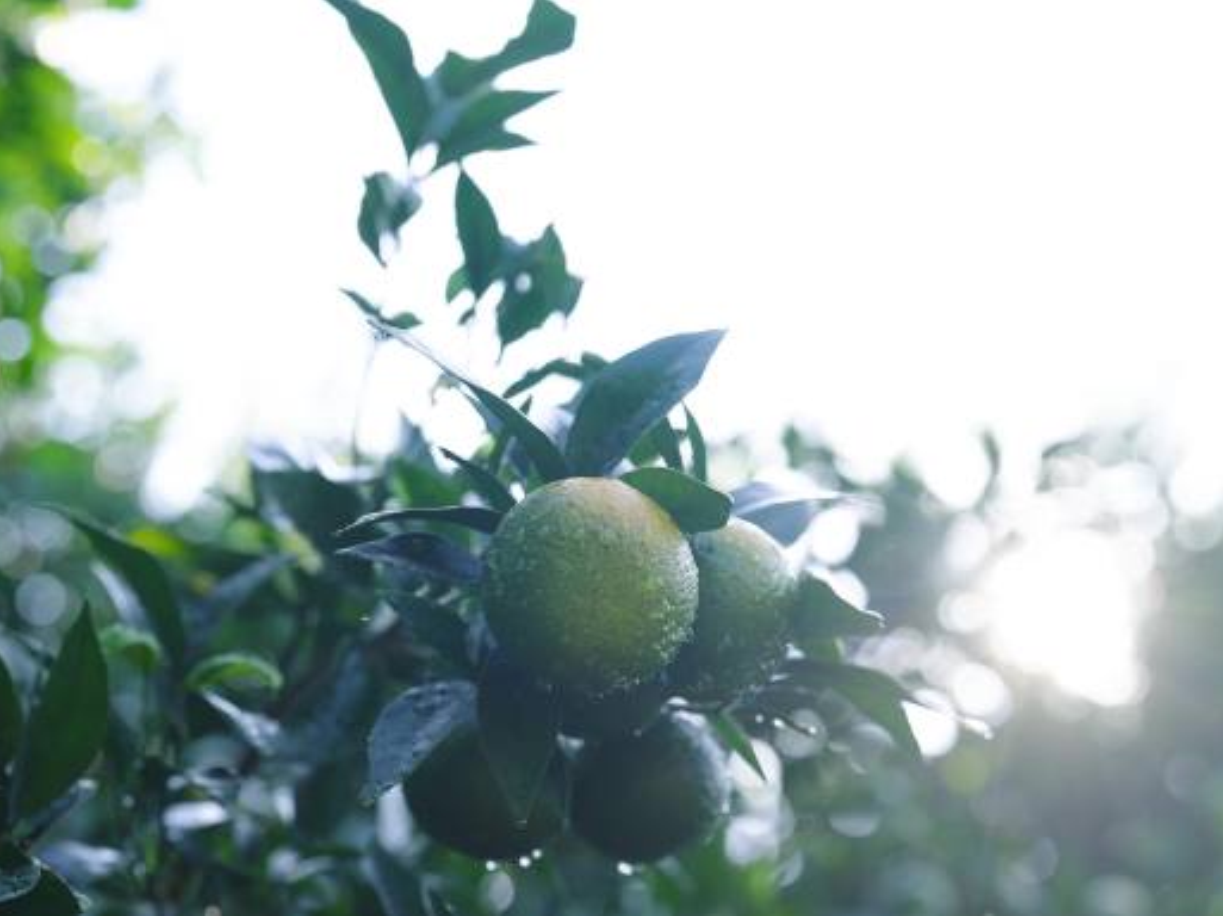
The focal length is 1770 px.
Tell me which of the point at (523,306) and the point at (551,518) is more distant from the lens.
(1) the point at (523,306)
(2) the point at (551,518)
(1)

What's the depth of the pointed leaf at (492,409) in this frame?
(1) 13.0 inches
(2) 20.4 inches
(2)

Camera-to-green orange at (590,585) range?
(1) 39.5 inches
(2) 79.8 inches
(3) 161.1 inches
(4) 19.5 inches
(4)

